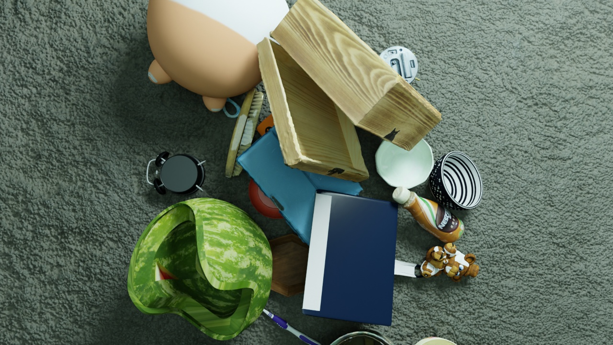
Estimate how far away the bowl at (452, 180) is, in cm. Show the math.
Edge pixels: (455, 151), (456, 210)
Actual size across the line of sight ≈ 12.2 cm
Size in pixels = √((456 - 455)² + (210 - 151)²) = 59 px
Focal length ≈ 440 px
Depth = focal length · actual size / size in pixels = 440 · 12.2 / 59 = 91.0 cm
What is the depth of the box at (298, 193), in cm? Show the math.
Edge pixels: (236, 159), (311, 234)
Actual size across the line of sight ≈ 20.7 cm
Size in pixels = √((311 - 236)² + (234 - 159)²) = 106 px
Depth = focal length · actual size / size in pixels = 440 · 20.7 / 106 = 85.9 cm
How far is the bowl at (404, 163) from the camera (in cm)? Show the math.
Edge pixels: (375, 162), (434, 162)
Actual size across the line of sight ≈ 12.3 cm
Size in pixels = 434 - 375 = 59 px
Depth = focal length · actual size / size in pixels = 440 · 12.3 / 59 = 91.7 cm
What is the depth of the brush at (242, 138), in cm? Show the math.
Edge pixels: (257, 90), (229, 177)
Actual size across the line of sight ≈ 19.1 cm
Size in pixels = √((257 - 229)² + (177 - 90)²) = 91 px
Depth = focal length · actual size / size in pixels = 440 · 19.1 / 91 = 92.4 cm
